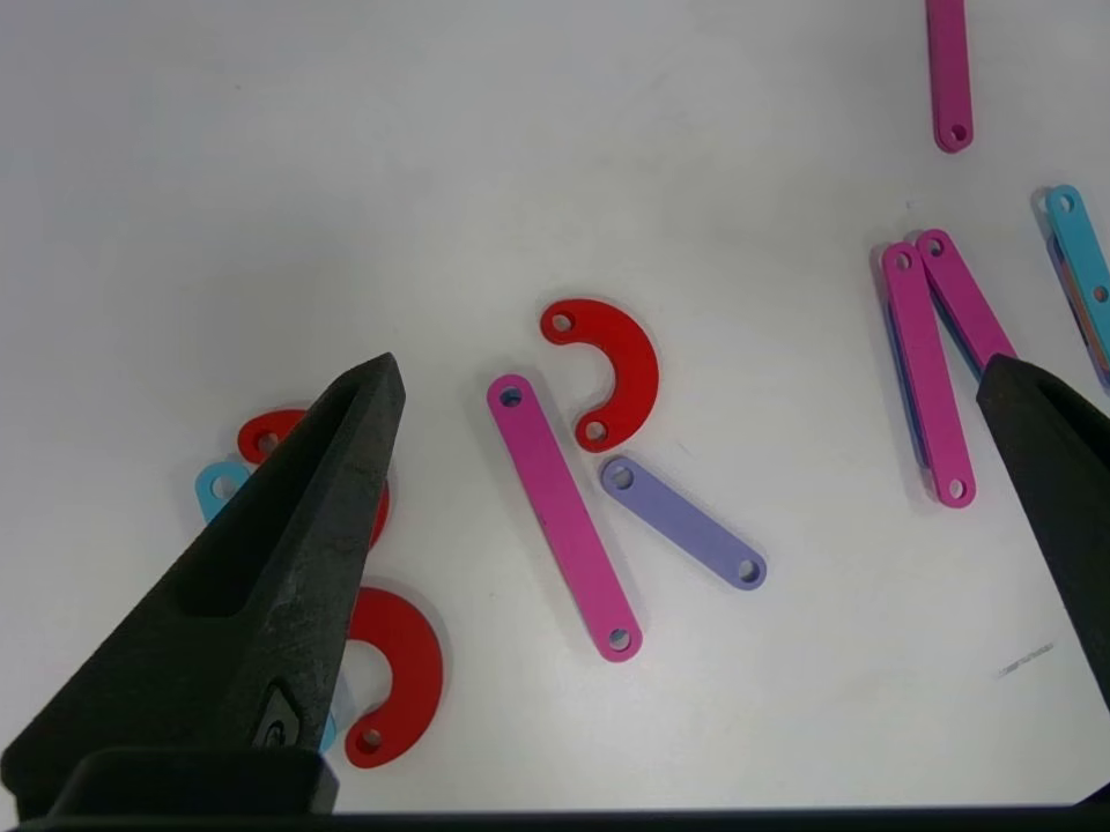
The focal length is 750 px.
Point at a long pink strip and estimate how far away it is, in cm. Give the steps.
Pixel: (916, 327)
Edges: (896, 244), (958, 506)
Size in pixels = √((958 - 896)² + (506 - 244)²) = 269 px
Real size ≈ 12.9 cm
Distance = focal length × real size / size in pixels = 750 × 12.9 / 269 = 36.0 cm
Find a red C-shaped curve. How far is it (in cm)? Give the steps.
Pixel: (386, 622)
Edges: (392, 759), (397, 596)
Size in pixels = √((397 - 392)² + (759 - 596)²) = 163 px
Real size ≈ 6.4 cm
Distance = focal length × real size / size in pixels = 750 × 6.4 / 163 = 29.4 cm
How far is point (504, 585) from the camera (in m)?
0.318
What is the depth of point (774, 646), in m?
0.338
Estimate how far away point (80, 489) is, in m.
0.291
